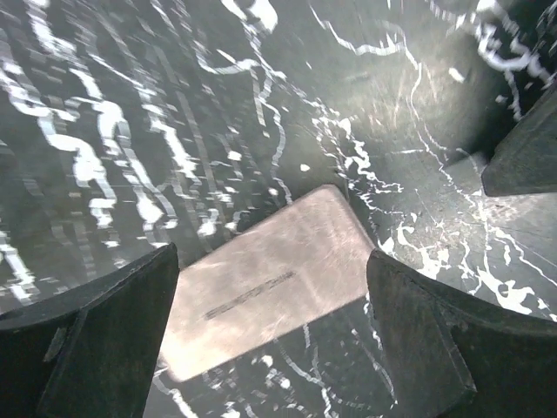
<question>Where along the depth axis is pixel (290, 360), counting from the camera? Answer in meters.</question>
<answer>0.253</answer>
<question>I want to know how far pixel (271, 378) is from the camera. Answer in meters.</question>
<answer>0.260</answer>
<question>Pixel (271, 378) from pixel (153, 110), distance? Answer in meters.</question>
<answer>0.217</answer>
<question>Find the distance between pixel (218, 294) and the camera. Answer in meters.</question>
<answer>0.216</answer>
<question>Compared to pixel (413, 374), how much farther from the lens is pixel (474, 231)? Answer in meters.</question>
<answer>0.111</answer>
